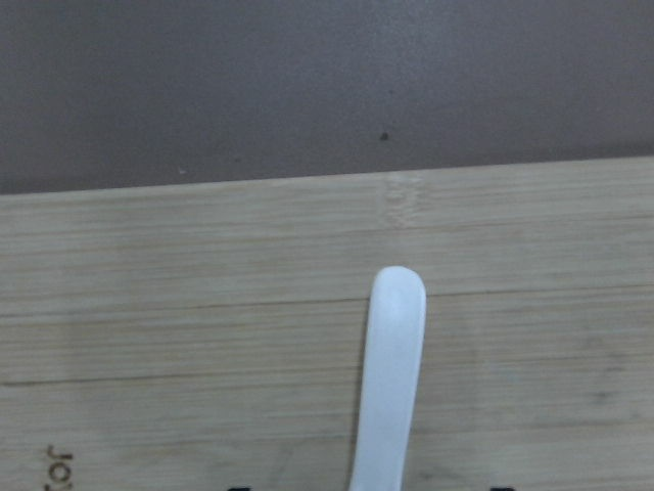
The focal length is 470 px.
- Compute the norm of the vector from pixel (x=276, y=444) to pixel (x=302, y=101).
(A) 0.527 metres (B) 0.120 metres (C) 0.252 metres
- (B)
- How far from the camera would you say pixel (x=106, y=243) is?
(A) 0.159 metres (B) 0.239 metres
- (A)
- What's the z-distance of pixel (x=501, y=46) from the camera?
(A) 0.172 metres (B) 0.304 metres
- (A)
